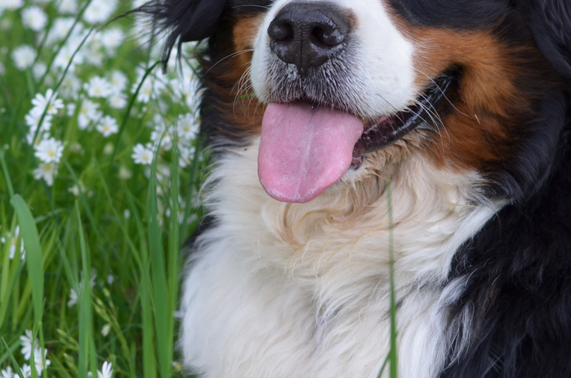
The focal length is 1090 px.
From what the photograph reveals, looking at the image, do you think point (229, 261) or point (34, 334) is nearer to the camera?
point (34, 334)

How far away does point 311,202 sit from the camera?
243cm

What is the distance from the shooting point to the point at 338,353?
2368 millimetres

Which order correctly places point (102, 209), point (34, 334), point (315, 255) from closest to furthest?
1. point (34, 334)
2. point (315, 255)
3. point (102, 209)

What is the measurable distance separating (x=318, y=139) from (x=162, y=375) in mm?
707

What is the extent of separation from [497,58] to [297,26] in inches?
17.8

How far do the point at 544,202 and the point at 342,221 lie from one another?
0.43 metres

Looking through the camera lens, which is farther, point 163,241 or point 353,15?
point 163,241

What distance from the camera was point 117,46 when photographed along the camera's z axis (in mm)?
3587

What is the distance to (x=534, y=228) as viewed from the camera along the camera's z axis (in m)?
2.30

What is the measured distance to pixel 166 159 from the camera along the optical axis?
10.1ft

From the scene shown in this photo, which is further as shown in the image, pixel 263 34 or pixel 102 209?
pixel 102 209

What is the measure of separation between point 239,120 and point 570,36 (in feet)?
2.49

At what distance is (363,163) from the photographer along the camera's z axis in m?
2.37

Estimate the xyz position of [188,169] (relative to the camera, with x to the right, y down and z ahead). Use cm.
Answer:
(-27, -6, 301)

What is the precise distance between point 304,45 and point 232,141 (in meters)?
0.41

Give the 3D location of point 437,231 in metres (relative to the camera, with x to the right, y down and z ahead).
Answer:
(0.32, 0.09, 2.33)

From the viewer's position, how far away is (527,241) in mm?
2286

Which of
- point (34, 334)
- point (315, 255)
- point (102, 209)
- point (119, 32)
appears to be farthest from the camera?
point (119, 32)

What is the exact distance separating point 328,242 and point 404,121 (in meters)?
0.31

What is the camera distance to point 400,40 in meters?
2.26

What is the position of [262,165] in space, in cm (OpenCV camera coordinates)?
(-5, -5, 235)

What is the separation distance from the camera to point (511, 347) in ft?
7.36
